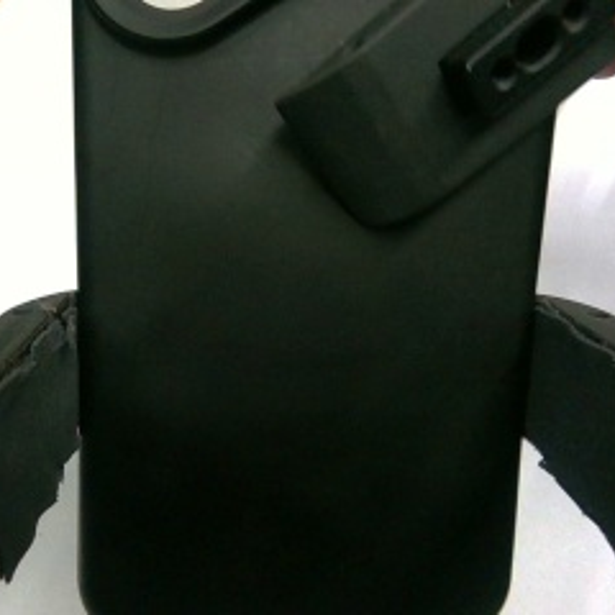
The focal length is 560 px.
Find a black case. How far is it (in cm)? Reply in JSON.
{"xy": [303, 339], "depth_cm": 8.6}
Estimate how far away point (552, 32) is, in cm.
6.0
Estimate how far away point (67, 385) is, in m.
0.087
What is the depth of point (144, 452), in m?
0.091
